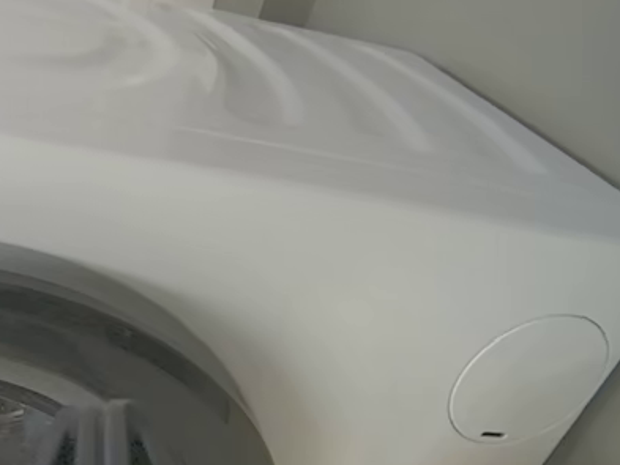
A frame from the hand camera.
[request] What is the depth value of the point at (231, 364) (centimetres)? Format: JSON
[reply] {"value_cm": 45.6}
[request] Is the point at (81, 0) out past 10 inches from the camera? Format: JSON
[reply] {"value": true}
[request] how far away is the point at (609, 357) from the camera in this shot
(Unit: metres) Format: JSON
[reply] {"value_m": 0.550}
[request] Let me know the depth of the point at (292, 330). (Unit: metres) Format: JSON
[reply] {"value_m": 0.457}
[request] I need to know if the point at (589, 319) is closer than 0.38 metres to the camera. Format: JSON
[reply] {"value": false}
